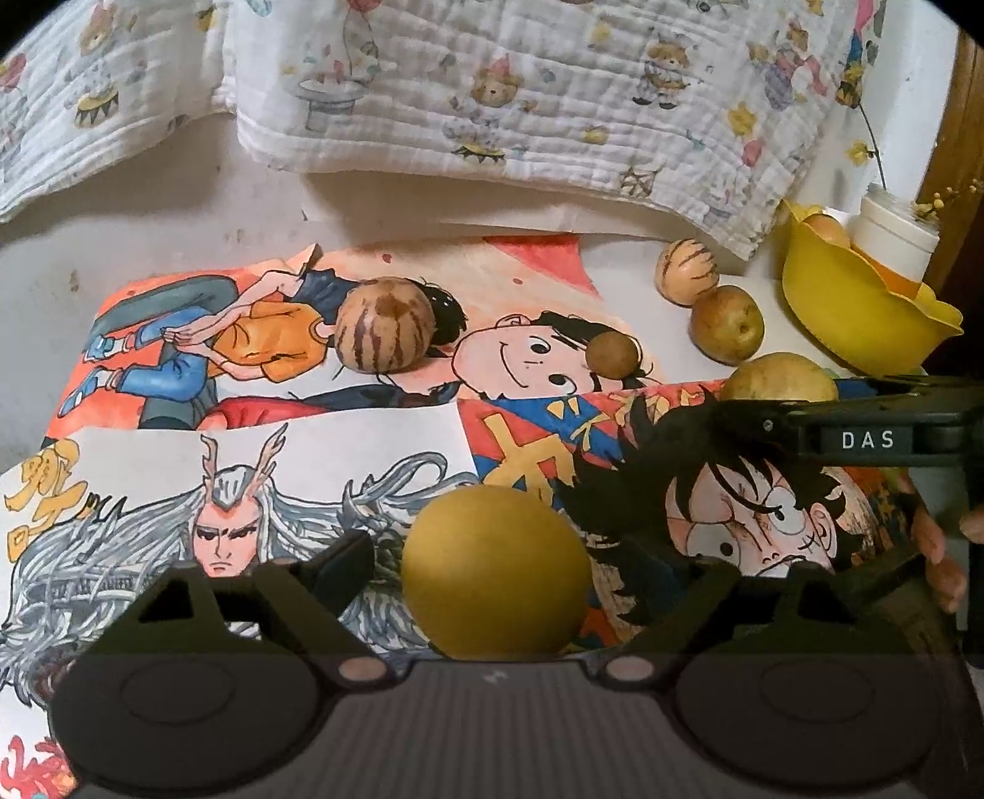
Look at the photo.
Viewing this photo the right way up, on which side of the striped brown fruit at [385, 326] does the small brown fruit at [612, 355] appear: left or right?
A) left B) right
B)
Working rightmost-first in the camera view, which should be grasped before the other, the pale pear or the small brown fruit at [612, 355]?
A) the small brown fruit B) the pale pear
B)
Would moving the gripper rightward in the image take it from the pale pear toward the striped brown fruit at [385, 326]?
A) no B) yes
A)
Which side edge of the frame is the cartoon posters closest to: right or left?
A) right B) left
B)
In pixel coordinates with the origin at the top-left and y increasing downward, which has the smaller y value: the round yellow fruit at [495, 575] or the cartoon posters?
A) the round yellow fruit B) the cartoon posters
B)
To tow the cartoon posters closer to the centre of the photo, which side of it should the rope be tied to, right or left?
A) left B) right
B)
